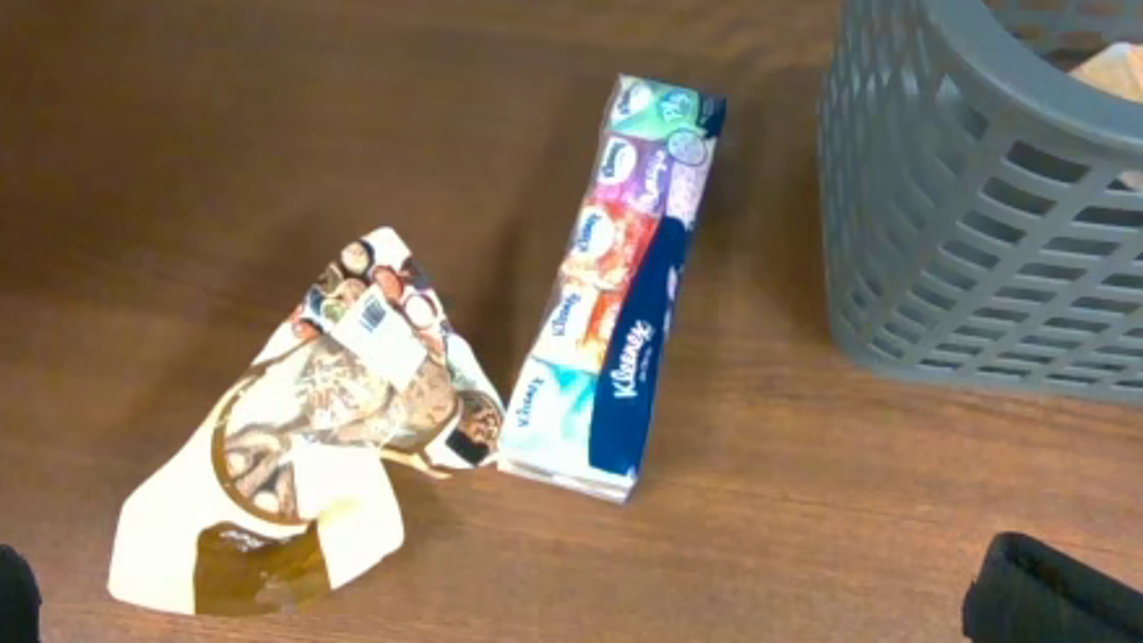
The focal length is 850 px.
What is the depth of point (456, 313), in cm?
52.9
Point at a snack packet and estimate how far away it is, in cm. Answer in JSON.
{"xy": [259, 521], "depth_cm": 42.3}
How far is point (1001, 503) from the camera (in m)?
0.47
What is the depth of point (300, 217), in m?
0.56
